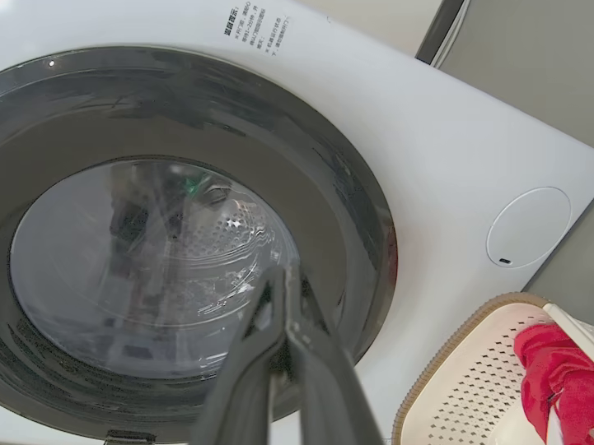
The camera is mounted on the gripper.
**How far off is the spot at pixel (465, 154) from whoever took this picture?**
15.3 inches

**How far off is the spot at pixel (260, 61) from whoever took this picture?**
12.6 inches

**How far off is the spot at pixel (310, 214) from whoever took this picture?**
13.9 inches

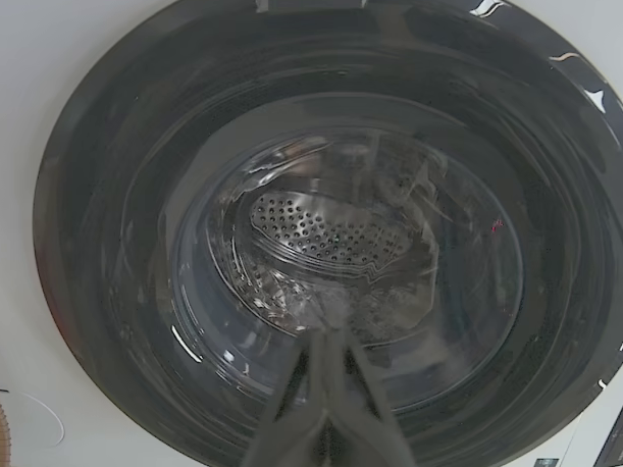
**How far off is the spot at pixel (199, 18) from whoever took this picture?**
11.8 inches

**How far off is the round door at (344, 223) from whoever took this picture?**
16.6 inches

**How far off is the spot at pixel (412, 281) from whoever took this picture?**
17.4 inches

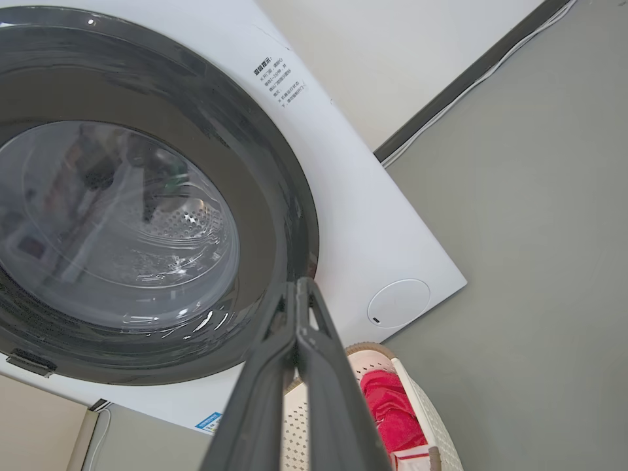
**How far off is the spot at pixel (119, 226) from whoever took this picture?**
15.3 inches

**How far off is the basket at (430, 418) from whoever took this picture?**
14.2 inches

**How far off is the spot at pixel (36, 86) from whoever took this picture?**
9.6 inches

